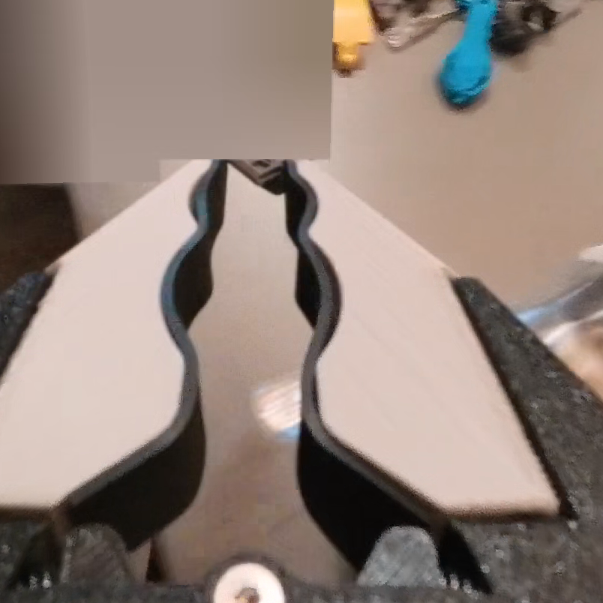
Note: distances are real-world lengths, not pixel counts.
- Measure how far the spot at pixel <371, 159> and the spot at pixel <438, 592> are from each other.
- About 23.1 centimeters.
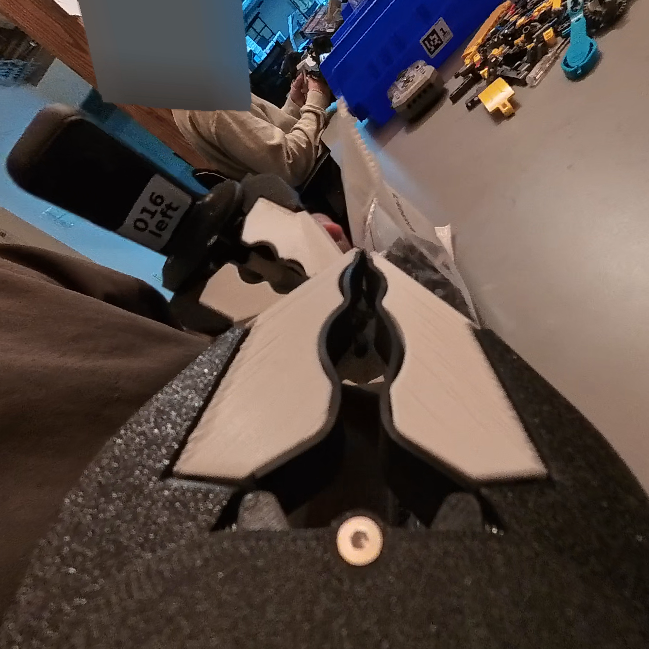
- Measure how far the spot at pixel <409, 301> and the spot at pixel <7, 540> are from each other.
- About 20.0 centimeters.
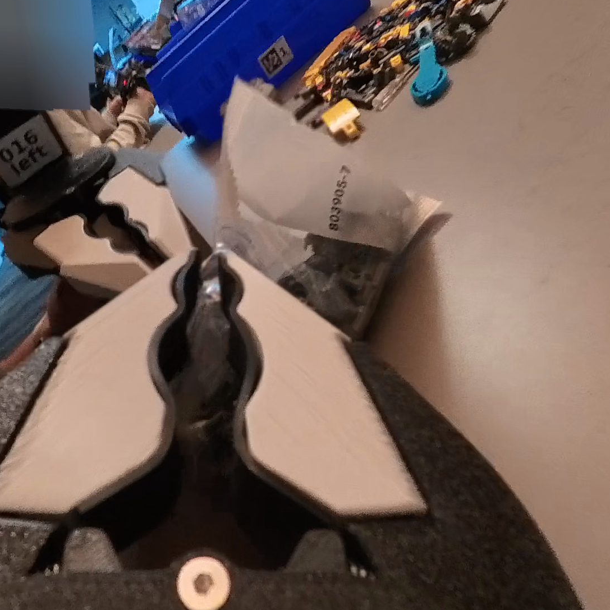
- Measure how far the spot at pixel <349, 532> and the spot at pixel <354, 260> are from each other.
- About 14.4 centimeters.
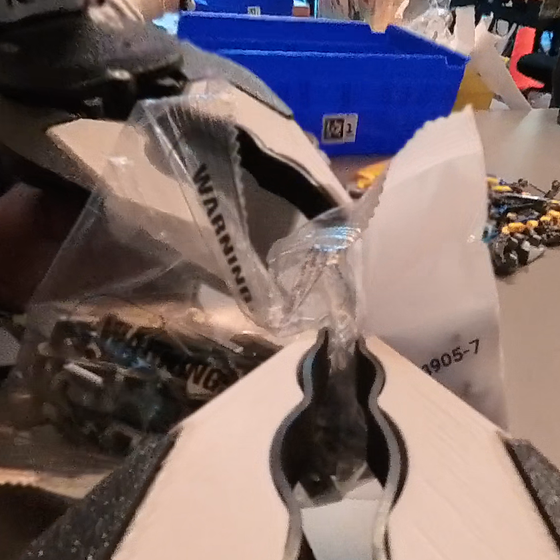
- Measure how far the spot at pixel <241, 432> and the spot at pixel <432, 241> are from each other.
- About 6.8 centimeters.
